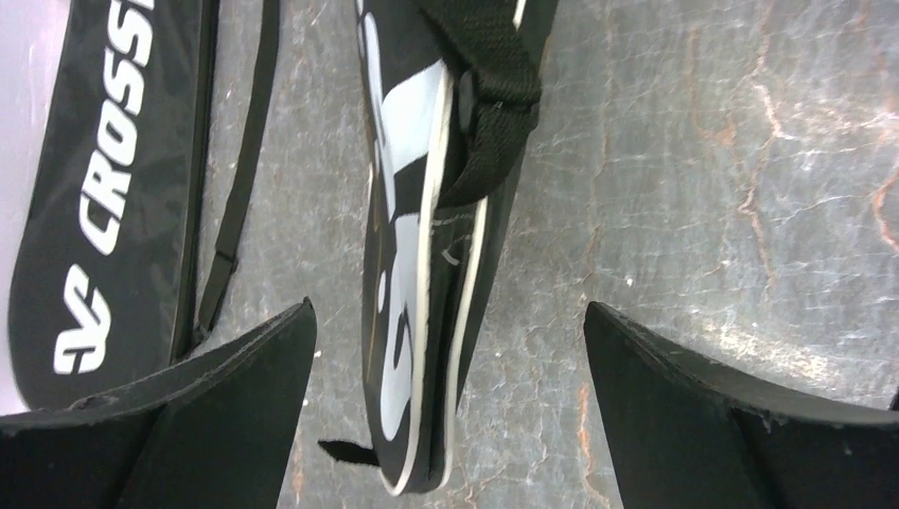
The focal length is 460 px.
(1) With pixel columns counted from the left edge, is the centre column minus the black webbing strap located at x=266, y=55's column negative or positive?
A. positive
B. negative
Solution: A
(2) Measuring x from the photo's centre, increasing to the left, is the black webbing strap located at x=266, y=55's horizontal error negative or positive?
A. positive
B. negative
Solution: A
